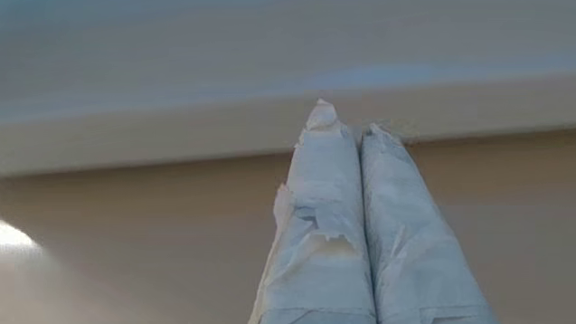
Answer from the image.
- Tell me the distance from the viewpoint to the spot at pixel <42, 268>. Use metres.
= 0.213
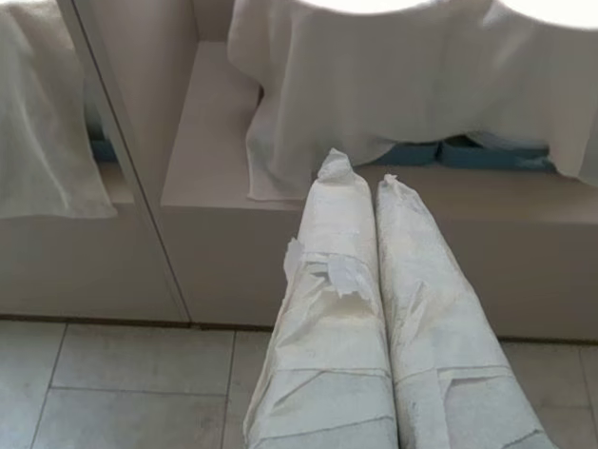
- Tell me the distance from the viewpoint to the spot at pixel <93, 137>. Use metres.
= 0.869
